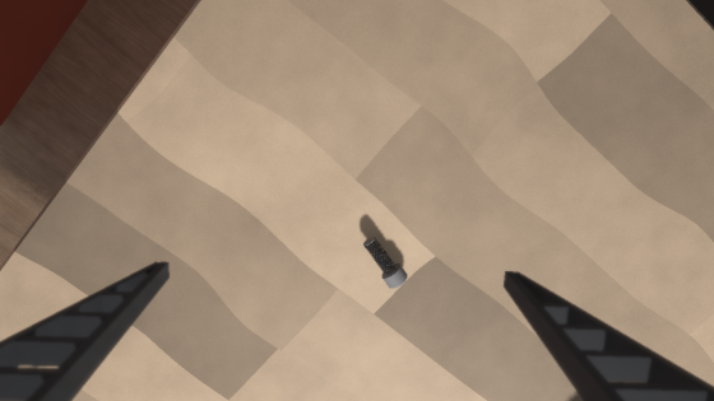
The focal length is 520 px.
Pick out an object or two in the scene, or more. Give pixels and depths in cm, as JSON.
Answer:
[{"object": "bolt", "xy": [385, 264], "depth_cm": 27.9}]

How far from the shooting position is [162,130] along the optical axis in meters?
0.265

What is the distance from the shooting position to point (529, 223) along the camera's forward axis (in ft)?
0.936

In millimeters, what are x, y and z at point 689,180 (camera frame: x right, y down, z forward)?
(178, -11, 282)

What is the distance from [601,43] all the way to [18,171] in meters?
1.111

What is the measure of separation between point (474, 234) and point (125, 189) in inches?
7.49

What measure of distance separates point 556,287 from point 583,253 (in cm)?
2.4

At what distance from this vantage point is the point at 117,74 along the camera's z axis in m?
0.984

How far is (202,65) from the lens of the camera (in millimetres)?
257

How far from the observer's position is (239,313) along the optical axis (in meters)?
0.294

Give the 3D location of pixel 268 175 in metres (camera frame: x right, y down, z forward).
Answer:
(-0.047, -0.014, 0.273)

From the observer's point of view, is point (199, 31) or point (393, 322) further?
point (393, 322)

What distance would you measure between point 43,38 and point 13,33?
9.5 cm

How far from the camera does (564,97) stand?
26.8 centimetres

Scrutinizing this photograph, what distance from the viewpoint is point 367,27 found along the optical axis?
0.255 meters

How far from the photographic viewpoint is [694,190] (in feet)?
0.930

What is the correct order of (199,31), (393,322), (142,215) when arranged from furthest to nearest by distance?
(393,322)
(142,215)
(199,31)

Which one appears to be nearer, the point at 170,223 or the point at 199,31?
the point at 199,31
